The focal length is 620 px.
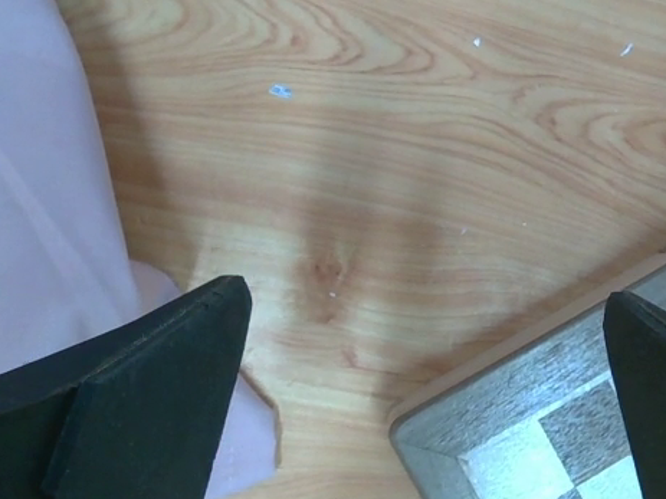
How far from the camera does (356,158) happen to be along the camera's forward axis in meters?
0.253

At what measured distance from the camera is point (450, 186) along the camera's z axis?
25.1cm

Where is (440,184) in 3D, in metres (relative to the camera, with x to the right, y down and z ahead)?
(0.045, -0.027, 0.251)

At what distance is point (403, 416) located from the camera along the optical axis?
0.765ft

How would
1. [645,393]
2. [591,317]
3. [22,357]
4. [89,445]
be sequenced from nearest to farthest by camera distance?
[89,445] < [645,393] < [22,357] < [591,317]

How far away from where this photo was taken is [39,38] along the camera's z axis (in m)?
0.222

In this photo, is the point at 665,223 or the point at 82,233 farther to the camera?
the point at 665,223

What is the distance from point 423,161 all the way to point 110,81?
12.9 cm

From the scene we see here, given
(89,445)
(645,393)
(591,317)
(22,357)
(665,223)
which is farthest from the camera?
(665,223)

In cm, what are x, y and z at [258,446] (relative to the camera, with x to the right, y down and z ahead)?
(-2.8, 7.6, 25.0)

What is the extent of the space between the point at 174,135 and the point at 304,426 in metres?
0.128

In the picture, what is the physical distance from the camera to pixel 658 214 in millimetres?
246

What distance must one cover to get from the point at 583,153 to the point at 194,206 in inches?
6.33

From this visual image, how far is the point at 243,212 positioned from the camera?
0.844 feet

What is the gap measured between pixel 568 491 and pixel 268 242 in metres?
0.151

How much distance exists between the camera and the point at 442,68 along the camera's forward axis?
249 mm

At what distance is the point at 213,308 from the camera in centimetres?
13.3

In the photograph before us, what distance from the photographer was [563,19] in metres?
0.245

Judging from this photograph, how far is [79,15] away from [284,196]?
0.353 feet

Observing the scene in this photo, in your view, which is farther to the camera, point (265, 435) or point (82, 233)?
point (265, 435)

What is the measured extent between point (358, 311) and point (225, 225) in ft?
0.210

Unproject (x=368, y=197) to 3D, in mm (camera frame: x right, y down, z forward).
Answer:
(15, -21, 254)

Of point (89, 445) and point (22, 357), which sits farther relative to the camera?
point (22, 357)
